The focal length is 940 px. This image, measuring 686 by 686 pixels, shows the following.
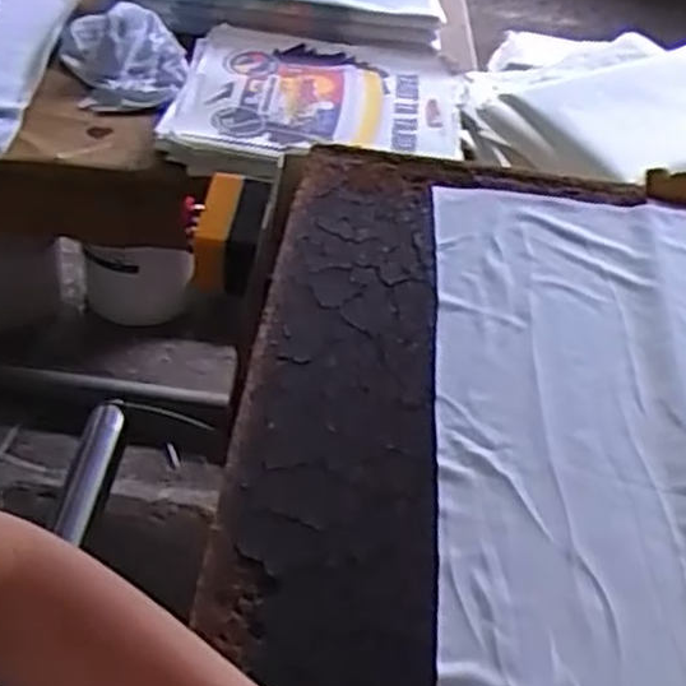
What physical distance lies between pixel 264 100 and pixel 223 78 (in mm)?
75

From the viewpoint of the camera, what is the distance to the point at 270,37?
1.433 meters

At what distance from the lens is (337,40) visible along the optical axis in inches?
57.93

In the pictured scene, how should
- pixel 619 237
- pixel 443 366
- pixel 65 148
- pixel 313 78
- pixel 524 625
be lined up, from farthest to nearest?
pixel 313 78 > pixel 65 148 > pixel 619 237 > pixel 443 366 > pixel 524 625

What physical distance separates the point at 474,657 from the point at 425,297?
31.6 cm

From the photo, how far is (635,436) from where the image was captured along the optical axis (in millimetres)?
711

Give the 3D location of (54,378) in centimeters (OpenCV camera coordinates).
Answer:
(-58.5, 7.1, 189.0)

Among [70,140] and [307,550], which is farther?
[70,140]

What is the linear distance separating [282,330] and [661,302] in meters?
0.327

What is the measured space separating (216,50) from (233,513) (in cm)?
99.1

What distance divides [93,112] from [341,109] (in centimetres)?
35.2

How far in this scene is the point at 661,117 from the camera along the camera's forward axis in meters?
1.321

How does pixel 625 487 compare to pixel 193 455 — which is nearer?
pixel 625 487

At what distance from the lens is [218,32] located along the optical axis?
145.8cm

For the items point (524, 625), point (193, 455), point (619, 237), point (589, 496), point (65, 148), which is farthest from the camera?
point (193, 455)

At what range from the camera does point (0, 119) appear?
4.127 ft

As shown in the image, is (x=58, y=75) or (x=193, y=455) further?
(x=193, y=455)

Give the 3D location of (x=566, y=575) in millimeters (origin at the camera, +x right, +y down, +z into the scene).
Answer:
(145, 151, 621)

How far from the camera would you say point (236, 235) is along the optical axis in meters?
0.933

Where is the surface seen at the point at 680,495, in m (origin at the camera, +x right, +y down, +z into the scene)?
(0.238, 0.107, 0.674)

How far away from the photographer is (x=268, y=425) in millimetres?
684

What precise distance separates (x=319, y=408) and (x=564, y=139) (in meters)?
0.802

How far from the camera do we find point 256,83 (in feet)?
4.458
